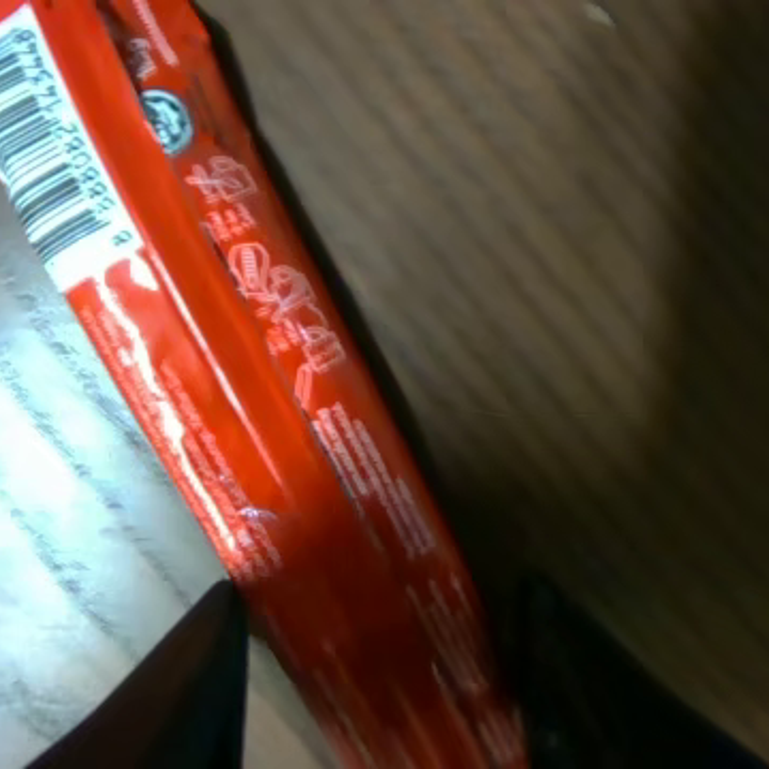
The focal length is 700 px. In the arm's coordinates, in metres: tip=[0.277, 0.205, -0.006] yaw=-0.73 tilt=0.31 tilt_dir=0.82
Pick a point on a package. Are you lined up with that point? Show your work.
Package: pixel (77, 84)
Going straight down, the gripper lands at: (361, 635)
Gap right in the picture ~ -0.033 m
Gap up in the picture ~ 0.070 m
Picture right, in the arm's axes = (cos(yaw), sin(yaw)) = (cos(-0.73), sin(-0.73)) = (0.745, -0.667)
Picture up, in the arm's axes = (-sin(yaw), cos(yaw)) = (0.667, 0.745)
Move = gap right * picture right + gap up * picture up = -0.033 * (0.745, -0.667) + 0.070 * (0.667, 0.745) = (0.022, 0.074) m
Goal = tip + move = (0.277, 0.205) + (0.022, 0.074) = (0.299, 0.279) m
Length of the move = sqrt(0.022**2 + 0.074**2) = 0.077 m
Lined up (within 0.02 m)? 0.077 >= 0.02, so no
